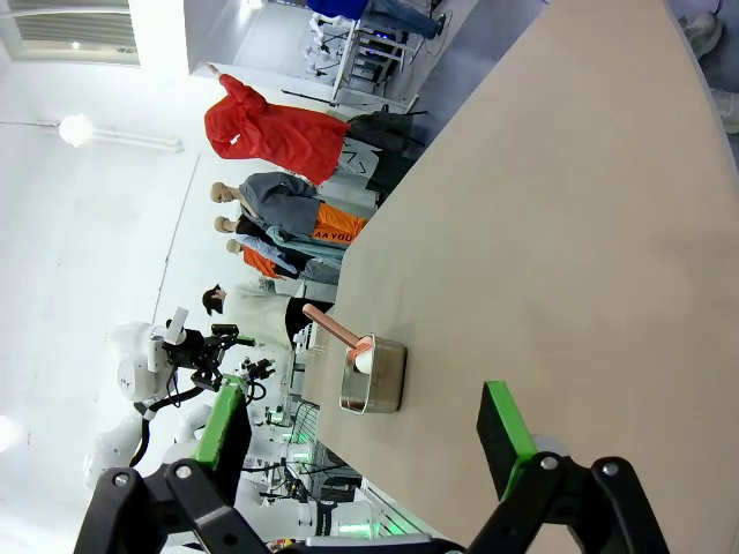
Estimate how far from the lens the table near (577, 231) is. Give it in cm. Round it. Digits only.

31

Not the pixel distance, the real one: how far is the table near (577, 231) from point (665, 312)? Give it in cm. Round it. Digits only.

12

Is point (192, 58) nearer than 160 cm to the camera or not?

No

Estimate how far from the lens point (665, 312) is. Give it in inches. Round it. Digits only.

8

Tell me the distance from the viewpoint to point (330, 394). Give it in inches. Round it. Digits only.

44

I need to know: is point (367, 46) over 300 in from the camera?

No

